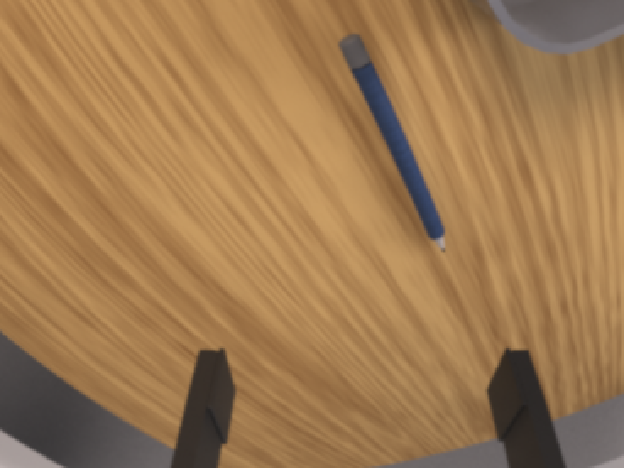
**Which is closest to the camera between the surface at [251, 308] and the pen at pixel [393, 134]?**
The pen at pixel [393, 134]

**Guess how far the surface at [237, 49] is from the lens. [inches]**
7.1 inches

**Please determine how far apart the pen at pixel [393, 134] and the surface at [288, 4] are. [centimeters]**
7.2 centimeters

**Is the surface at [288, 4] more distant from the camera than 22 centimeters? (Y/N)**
N

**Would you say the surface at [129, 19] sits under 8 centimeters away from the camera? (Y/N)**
N

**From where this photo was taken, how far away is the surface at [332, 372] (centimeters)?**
33.9 centimeters

